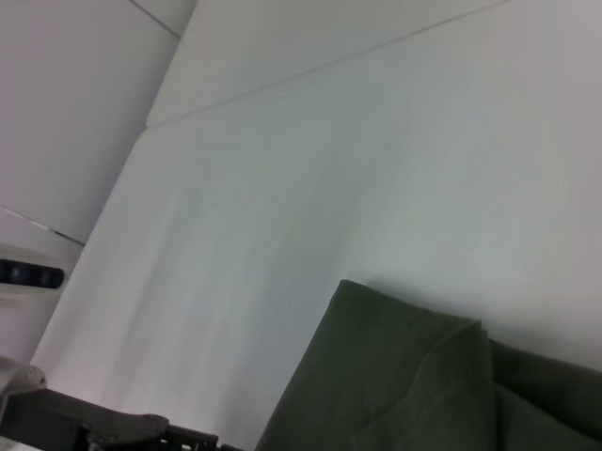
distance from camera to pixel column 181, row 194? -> 744 mm.
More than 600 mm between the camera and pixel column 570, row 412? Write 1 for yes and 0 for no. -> 0
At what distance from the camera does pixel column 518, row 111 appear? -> 401 mm.
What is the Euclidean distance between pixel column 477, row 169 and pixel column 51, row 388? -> 628 mm.
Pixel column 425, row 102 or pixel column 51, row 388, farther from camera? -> Pixel column 51, row 388.
